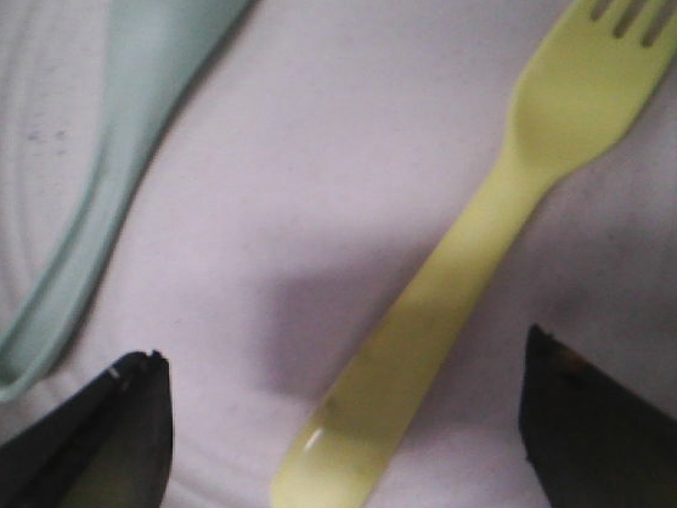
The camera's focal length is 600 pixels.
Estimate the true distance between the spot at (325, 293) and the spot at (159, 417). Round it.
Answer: The direct distance between the spot at (325, 293) and the spot at (159, 417) works out to 6 centimeters.
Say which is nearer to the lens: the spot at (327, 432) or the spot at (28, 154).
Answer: In the depth comparison of the spot at (327, 432) and the spot at (28, 154), the closer one is the spot at (327, 432).
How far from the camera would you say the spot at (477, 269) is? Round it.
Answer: The spot at (477, 269) sits 14 centimeters from the camera.
